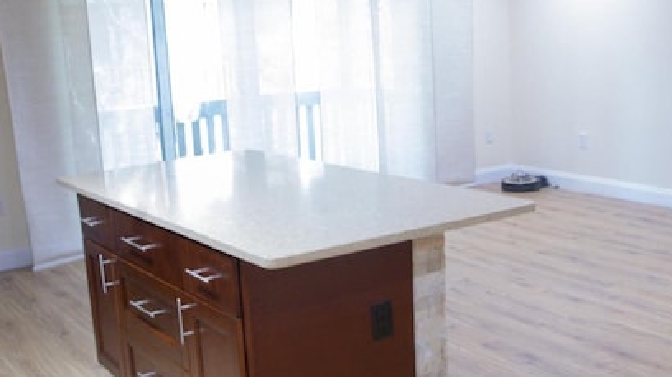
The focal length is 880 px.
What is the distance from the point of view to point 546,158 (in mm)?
7250

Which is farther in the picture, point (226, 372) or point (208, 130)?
point (208, 130)

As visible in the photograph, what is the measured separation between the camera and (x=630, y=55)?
6367 mm

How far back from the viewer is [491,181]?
24.4 feet

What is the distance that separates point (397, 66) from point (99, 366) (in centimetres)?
371

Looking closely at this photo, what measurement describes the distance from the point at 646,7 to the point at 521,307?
2.89 meters

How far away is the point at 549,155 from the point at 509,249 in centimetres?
201

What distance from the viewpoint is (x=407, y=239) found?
7.98 feet

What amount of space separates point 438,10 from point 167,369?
4581 mm

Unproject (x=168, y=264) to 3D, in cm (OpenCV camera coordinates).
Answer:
(-54, 24, 283)

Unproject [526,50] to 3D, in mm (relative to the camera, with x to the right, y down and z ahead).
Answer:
(1559, -1132, 7264)

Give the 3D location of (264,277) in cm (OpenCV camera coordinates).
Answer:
(-20, 24, 240)

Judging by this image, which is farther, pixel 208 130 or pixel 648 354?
pixel 208 130

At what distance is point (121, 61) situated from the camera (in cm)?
559

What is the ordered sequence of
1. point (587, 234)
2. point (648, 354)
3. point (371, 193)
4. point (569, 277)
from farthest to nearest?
1. point (587, 234)
2. point (569, 277)
3. point (648, 354)
4. point (371, 193)

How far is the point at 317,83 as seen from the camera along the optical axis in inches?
255

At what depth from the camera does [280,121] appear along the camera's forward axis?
6.27 meters

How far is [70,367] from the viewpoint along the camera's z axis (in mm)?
3852

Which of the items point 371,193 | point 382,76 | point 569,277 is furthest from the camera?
point 382,76

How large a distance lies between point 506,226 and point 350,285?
3.66 metres

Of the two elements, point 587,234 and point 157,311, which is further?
point 587,234

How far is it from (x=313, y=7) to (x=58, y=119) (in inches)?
78.2

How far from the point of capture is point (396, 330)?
265 cm
